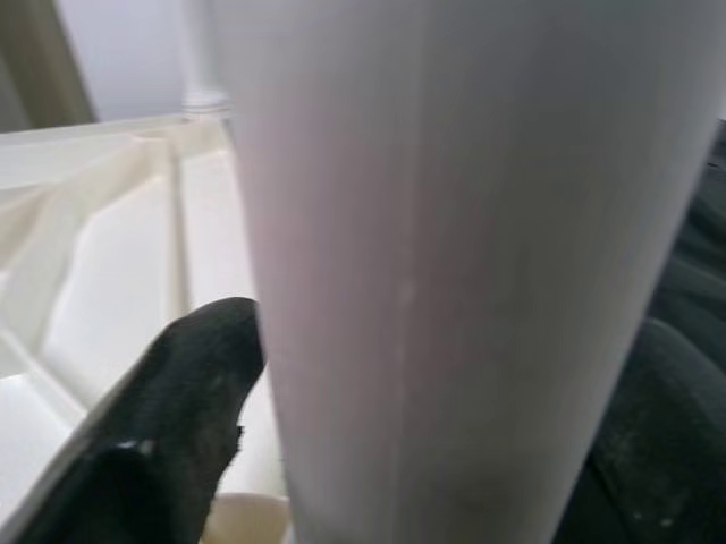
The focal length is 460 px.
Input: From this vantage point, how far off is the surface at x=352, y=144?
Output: The depth is 4.9 centimeters.
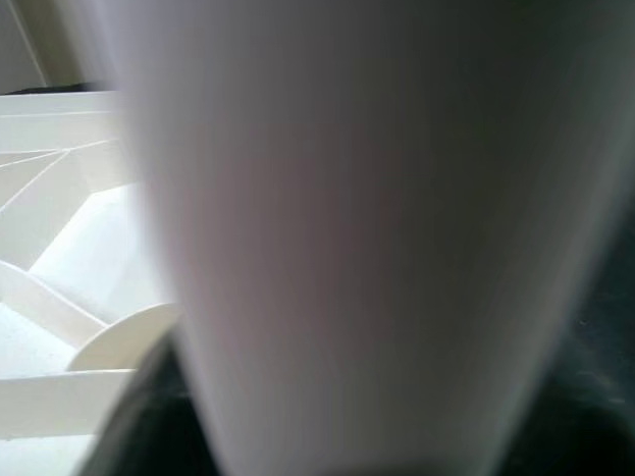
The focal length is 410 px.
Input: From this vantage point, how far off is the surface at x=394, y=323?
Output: The depth is 5.5 centimeters.
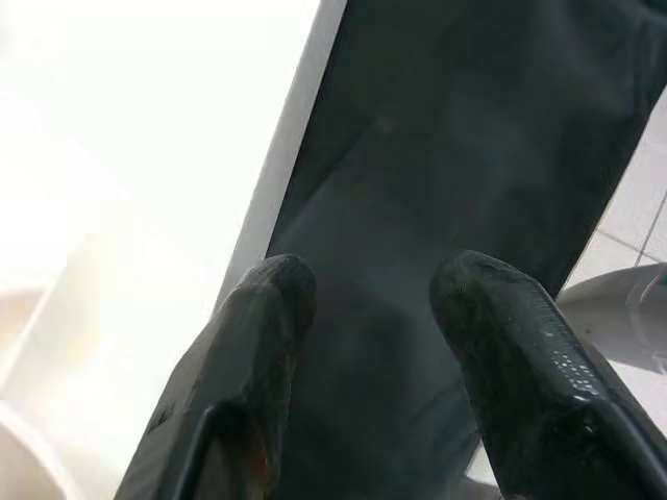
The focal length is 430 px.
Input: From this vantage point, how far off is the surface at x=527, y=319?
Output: The depth is 6.6 centimeters.
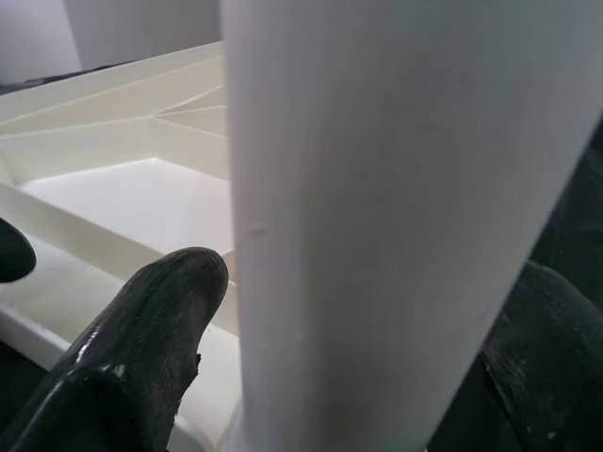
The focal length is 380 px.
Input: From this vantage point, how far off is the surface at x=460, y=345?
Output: The depth is 6.7 centimeters.
